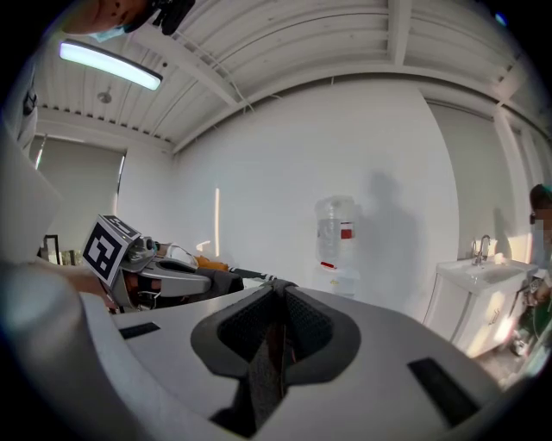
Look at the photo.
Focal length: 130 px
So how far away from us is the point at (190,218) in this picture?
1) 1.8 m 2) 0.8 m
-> 1) 1.8 m
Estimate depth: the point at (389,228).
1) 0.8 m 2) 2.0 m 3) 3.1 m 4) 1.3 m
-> 1) 0.8 m
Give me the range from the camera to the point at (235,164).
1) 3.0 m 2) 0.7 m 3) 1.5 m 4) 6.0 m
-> 3) 1.5 m
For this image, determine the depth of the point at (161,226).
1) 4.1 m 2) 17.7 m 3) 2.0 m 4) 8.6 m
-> 3) 2.0 m
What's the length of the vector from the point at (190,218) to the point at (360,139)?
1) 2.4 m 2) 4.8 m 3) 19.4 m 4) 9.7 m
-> 1) 2.4 m
